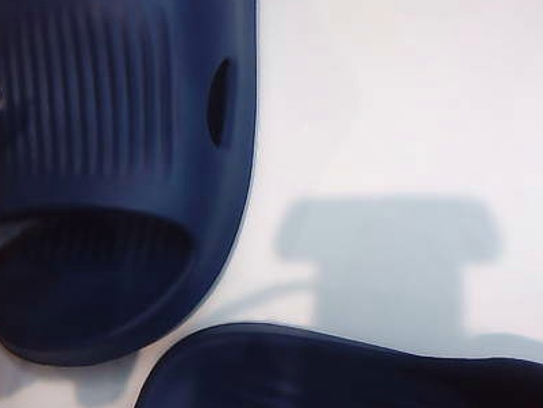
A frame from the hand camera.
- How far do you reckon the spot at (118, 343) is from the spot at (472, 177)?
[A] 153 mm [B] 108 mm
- A
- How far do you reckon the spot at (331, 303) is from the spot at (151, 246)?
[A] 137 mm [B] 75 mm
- B
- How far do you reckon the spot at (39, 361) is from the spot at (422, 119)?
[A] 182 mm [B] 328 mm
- A
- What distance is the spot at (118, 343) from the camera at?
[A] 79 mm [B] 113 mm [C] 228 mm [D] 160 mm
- C
